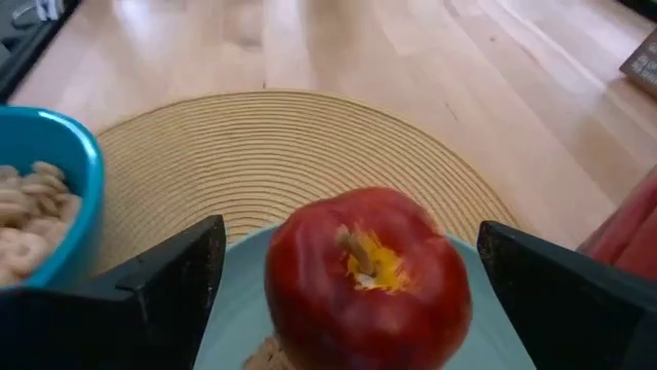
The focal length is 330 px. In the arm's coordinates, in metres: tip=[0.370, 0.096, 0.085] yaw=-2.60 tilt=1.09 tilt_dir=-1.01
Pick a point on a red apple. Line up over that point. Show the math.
Red apple: pixel (368, 275)
Where the gripper would land: (357, 240)
Gap right in the image ≈ 0.002 m
Gap up in the image ≈ -0.014 m
Image right, in the arm's axes = (cos(yaw), sin(yaw)) = (cos(-2.60), sin(-2.60)) = (-0.857, -0.516)
Image up, in the arm's axes = (-sin(yaw), cos(yaw)) = (0.516, -0.857)
Move = gap right * image right + gap up * image up = 0.002 * (-0.857, -0.516) + (-0.014) * (0.516, -0.857) = (-0.009, 0.011) m
Goal = tip + move = (0.370, 0.096) + (-0.009, 0.011) = (0.361, 0.107) m
Length of the move = sqrt((-0.009)^2 + 0.011^2) = 0.014 m
Lined up already (within 0.02 m)? 0.014 < 0.02, so yes
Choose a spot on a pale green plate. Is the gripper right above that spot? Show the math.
Pale green plate: pixel (231, 320)
Where the gripper would land: (357, 240)
Gap right in the image ≈ -0.055 m
Gap up in the image ≈ -0.004 m
Image right, in the arm's axes = (cos(yaw), sin(yaw)) = (cos(-2.60), sin(-2.60)) = (-0.857, -0.516)
Image up, in the arm's axes = (-sin(yaw), cos(yaw)) = (0.516, -0.857)
Move = gap right * image right + gap up * image up = -0.055 * (-0.857, -0.516) + (-0.004) * (0.516, -0.857) = (0.045, 0.032) m
Goal = tip + move = (0.370, 0.096) + (0.045, 0.032) = (0.415, 0.128) m
Length of the move = sqrt(0.045^2 + 0.032^2) = 0.055 m
Lined up (within 0.02 m)? 0.055 >= 0.02, so no
